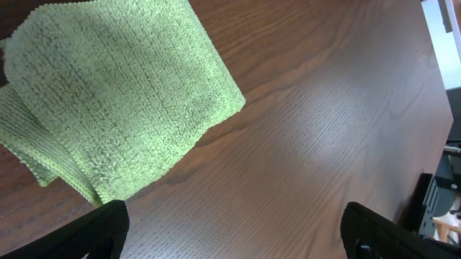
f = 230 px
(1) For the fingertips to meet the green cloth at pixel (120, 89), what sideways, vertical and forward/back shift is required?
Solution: left: 0.076 m, then up: 0.027 m, then forward: 0.084 m
